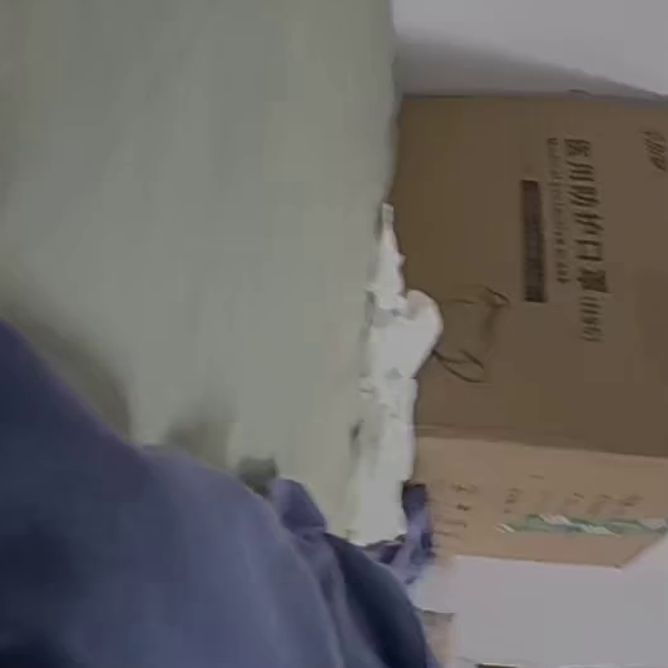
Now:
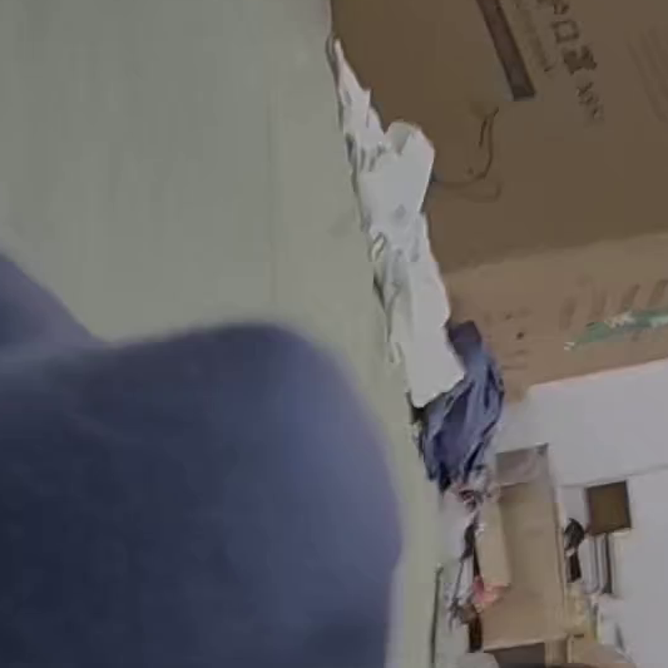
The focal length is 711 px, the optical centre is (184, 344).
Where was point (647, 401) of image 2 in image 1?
[559, 595]
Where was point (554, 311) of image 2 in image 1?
[500, 494]
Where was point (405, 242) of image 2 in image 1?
[391, 400]
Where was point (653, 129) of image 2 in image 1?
[637, 363]
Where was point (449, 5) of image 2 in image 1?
[494, 196]
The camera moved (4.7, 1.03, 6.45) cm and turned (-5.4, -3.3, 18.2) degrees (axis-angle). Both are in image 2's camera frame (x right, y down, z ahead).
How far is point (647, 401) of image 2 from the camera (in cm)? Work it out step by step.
Same point in image 1: (559, 595)
Lens distortion: too large to triangulate
Depth by eye ≈ 225.8 cm
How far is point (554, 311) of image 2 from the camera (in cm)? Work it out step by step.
Same point in image 1: (500, 494)
Lens distortion: too large to triangulate
Depth by eye ≈ 80.8 cm
